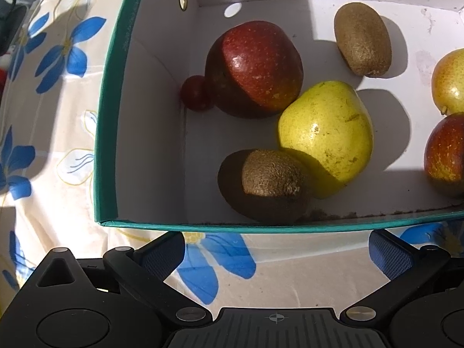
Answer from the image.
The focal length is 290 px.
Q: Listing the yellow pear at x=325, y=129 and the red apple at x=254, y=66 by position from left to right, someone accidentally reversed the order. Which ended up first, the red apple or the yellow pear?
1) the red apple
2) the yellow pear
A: 2) the yellow pear
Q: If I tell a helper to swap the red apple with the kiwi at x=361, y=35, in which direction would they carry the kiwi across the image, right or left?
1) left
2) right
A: 1) left
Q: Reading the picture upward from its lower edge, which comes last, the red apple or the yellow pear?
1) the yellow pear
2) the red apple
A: 2) the red apple
